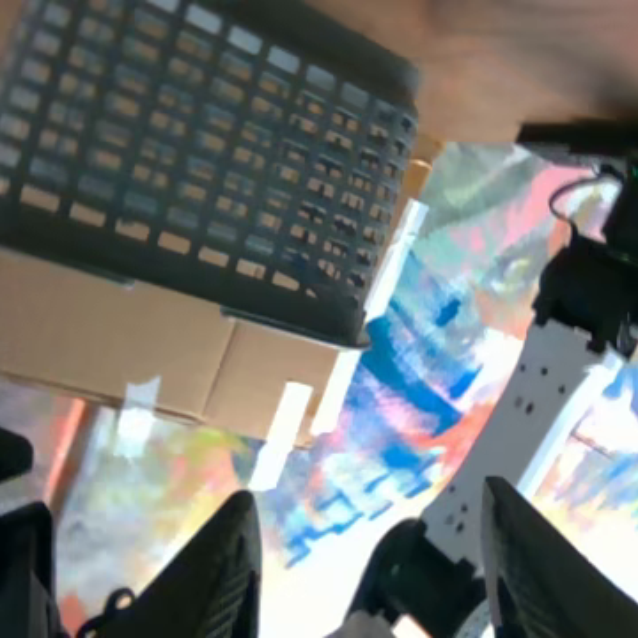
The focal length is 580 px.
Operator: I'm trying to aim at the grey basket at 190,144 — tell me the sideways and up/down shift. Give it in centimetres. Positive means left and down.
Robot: (+14.3, -0.2)
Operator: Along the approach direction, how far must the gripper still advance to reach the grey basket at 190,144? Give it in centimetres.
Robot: 42.7
